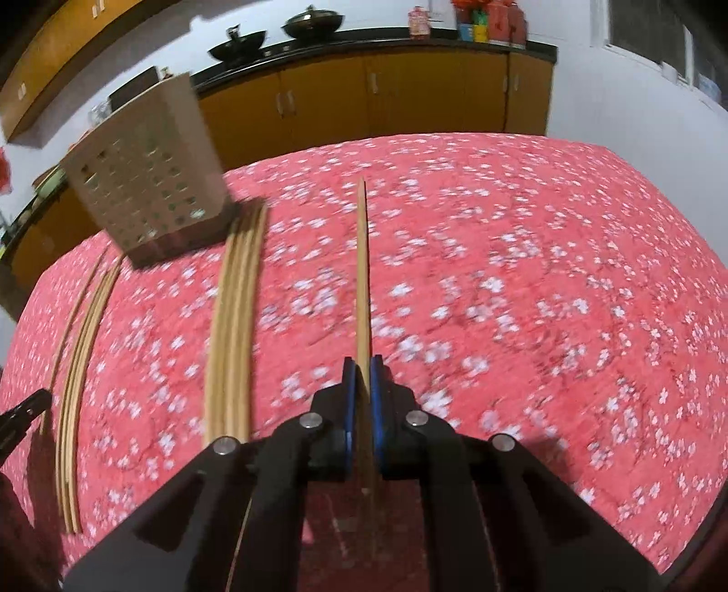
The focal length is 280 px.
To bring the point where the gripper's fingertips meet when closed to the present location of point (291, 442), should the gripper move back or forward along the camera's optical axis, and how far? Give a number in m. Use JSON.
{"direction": "back", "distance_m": 0.060}

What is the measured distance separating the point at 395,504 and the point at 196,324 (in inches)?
6.13

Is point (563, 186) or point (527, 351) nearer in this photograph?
point (527, 351)

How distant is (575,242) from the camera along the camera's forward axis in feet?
0.557

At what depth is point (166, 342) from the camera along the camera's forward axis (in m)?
0.153

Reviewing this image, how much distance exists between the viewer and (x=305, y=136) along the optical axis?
1.147 m

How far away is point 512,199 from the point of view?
0.209 m

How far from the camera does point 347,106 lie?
3.524ft

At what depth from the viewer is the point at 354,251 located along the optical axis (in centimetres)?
18.4

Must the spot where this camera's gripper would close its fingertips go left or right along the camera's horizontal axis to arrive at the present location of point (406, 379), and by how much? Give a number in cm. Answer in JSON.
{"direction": "right", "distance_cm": 1.9}

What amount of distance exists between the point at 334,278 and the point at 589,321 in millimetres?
162

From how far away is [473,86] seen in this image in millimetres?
1053

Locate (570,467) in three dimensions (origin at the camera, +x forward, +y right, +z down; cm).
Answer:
(8.4, 9.6, 7.8)

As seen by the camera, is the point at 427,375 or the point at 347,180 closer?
the point at 427,375

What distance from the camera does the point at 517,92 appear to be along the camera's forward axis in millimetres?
1074

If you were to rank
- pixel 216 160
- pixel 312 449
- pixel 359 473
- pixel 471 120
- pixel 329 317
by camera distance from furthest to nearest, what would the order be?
pixel 471 120 → pixel 216 160 → pixel 329 317 → pixel 359 473 → pixel 312 449

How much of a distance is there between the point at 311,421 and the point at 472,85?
159.9 centimetres

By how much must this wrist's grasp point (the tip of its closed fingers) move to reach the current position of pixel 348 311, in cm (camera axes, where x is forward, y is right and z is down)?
(2.5, -0.9, -2.9)

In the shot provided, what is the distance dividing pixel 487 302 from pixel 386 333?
0.060 meters

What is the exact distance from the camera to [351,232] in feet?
0.648

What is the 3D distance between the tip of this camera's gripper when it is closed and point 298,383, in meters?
0.033

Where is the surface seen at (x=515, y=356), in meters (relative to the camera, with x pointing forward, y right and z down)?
(0.125, 0.077, 0.030)

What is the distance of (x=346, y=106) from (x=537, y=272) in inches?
50.19

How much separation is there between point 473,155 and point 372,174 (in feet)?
0.412

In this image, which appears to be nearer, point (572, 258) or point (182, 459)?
point (182, 459)

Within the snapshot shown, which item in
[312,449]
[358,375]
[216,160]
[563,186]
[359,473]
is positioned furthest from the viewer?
[563,186]

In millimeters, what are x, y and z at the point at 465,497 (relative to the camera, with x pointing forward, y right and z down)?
(50, 24, 46)
